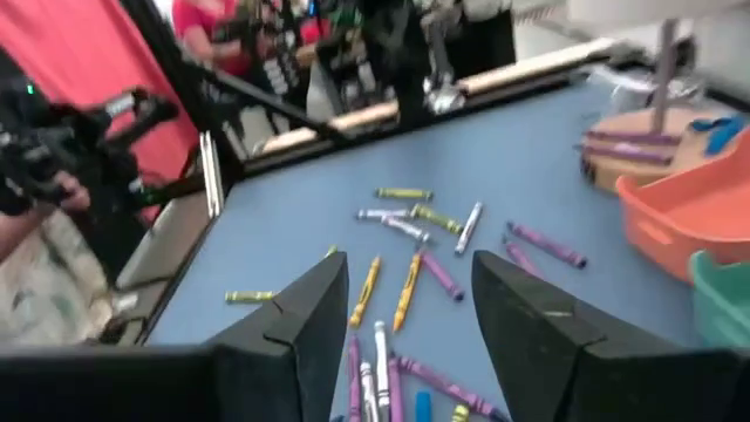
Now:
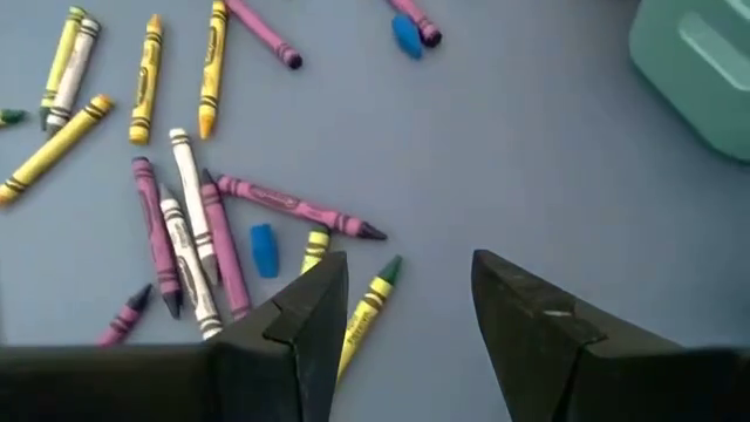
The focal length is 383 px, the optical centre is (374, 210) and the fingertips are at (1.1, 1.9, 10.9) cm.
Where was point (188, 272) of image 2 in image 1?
[370, 411]
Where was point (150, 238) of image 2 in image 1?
[350, 385]
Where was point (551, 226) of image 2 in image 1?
out of view
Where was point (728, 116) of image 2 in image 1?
out of view
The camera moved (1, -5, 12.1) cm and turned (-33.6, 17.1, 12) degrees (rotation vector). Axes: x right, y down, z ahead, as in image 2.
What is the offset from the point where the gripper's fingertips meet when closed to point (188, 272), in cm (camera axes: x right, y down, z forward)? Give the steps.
Same point in image 1: (370, 411)
Lens distortion: small
Without the rotation = (370, 411) rotated by (33.6, -17.1, -12) degrees = (273, 182)
Parallax in y = 182 - 272 = -90 px
Pixels from centre = 182 - 210 = -28 px
Depth = (focal length * move down - pixels from centre * move ahead) / parallax = (383 * (-5) - (-28) * 12.1) / (-90) = (-1915 - (-338.8)) / (-90) = -1576.2 / (-90) = 17.5 cm
Right of the camera = (x - centre x) * depth / focal length = (188 - 374) * 17.5 / 383 = -8.5 cm
Down from the camera = (y - centre y) * depth / focal length = (272 - 210) * 17.5 / 383 = 2.8 cm
From the fingertips = (right, down, depth) - fingertips = (-8.5, 2.8, 17.5) - (1.1, 1.9, 10.9) = (-9.6, 0.9, 6.6) cm
Between the fingers? no
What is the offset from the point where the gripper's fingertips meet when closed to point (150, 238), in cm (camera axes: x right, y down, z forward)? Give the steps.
Same point in image 1: (350, 385)
Lens distortion: small
Without the rotation = (350, 385) rotated by (33.6, -17.1, -12) degrees = (248, 165)
Parallax in x = 248 - 150 = 98 px
Pixels from centre = 248 - 374 = -126 px
Depth = (focal length * move right - pixels from centre * move ahead) / parallax = (383 * 1 - (-126) * 12.1) / 98 = (383 - (-1524.6)) / 98 = 1907.6 / 98 = 19.5 cm
Right of the camera = (x - centre x) * depth / focal length = (150 - 374) * 19.5 / 383 = -11.4 cm
Down from the camera = (y - centre y) * depth / focal length = (238 - 210) * 19.5 / 383 = 1.4 cm
From the fingertips = (right, down, depth) - fingertips = (-11.4, 1.4, 19.5) - (1.1, 1.9, 10.9) = (-12.5, -0.5, 8.6) cm
Between the fingers? no
